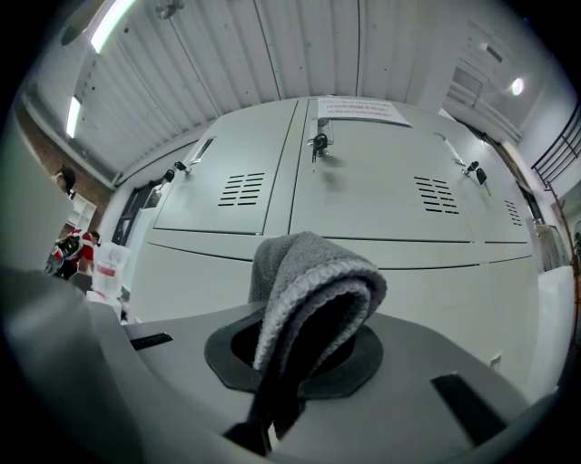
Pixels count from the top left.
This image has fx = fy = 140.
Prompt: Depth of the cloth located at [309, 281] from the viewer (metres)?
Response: 0.049 metres

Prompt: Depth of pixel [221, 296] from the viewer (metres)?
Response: 0.136 metres

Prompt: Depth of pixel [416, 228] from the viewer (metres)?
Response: 0.127 metres

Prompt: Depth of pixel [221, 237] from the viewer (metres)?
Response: 0.166 metres

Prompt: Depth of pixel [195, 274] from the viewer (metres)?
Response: 0.152 metres

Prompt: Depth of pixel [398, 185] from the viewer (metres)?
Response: 0.153 metres

